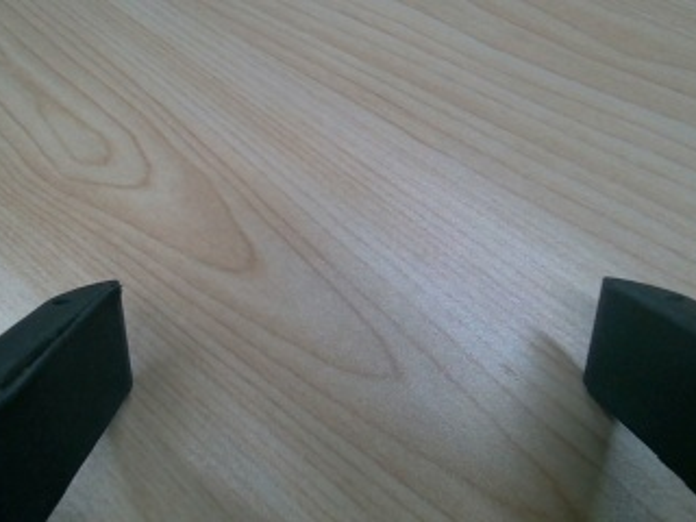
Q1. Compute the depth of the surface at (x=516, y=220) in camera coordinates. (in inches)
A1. 4.2 in.

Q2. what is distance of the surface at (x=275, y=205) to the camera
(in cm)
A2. 10.6 cm.

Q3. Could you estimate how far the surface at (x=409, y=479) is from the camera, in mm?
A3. 82 mm.

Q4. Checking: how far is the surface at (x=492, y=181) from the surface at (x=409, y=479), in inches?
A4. 2.6 in.

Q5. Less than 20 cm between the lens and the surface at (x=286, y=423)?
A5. Yes.

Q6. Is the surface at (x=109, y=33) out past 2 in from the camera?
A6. Yes.

